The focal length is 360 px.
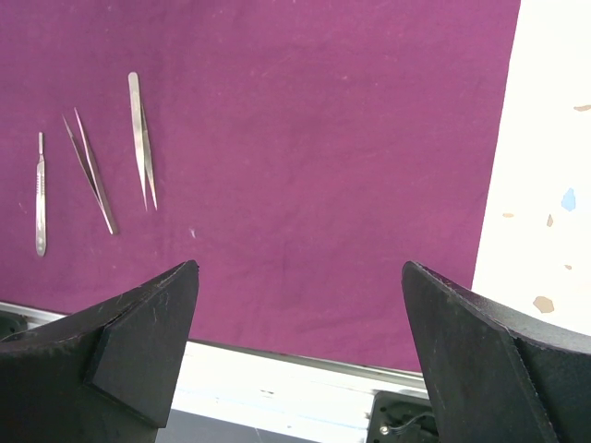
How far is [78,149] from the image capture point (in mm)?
370

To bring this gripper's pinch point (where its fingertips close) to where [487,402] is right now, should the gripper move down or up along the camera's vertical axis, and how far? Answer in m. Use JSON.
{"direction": "down", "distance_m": 0.022}

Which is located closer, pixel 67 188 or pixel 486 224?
pixel 486 224

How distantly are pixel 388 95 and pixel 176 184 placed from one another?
21.9cm

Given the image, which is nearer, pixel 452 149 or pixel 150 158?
pixel 452 149

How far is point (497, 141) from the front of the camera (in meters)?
0.315

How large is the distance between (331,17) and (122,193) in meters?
0.264

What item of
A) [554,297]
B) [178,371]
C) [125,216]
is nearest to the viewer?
[178,371]

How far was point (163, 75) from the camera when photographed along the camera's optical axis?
0.342 m

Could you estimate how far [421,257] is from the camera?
34.4 cm

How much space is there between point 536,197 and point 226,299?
0.312m

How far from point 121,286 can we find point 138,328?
0.341 m

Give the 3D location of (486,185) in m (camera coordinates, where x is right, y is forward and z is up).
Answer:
(0.164, 0.323, 0.037)

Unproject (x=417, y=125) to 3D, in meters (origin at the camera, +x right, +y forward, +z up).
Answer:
(0.102, 0.321, 0.091)

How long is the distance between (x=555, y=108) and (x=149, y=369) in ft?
1.171

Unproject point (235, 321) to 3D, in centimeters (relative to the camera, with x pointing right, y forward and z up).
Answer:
(-7.1, 38.6, -10.0)

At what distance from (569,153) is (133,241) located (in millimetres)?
423

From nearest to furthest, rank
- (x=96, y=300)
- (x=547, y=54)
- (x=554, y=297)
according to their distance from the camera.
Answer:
(x=547, y=54) < (x=554, y=297) < (x=96, y=300)

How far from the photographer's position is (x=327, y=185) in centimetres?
34.2

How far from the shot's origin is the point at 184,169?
1.176 ft

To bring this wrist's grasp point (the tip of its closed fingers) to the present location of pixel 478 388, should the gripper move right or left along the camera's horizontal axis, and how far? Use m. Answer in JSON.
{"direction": "right", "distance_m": 0.043}

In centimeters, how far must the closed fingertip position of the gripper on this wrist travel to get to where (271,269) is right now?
22.2

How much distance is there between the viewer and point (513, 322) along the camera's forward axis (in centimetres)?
8.2

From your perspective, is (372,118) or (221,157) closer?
(372,118)

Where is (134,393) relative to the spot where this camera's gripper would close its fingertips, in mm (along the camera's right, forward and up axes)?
(-42, -56, -25)

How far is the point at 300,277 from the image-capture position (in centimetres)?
36.5

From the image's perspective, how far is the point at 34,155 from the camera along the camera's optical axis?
1.242 ft
